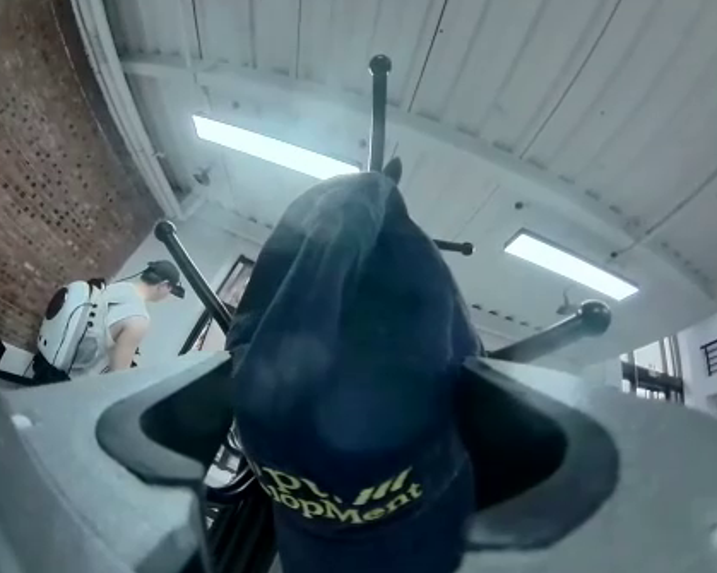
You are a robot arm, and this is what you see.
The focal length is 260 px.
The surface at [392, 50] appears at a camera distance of 0.96m.
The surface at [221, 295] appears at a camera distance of 2.89m.
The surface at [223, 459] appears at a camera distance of 2.26m.
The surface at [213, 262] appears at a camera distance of 2.83m.
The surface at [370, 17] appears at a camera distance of 0.83m.
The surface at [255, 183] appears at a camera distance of 2.25m.
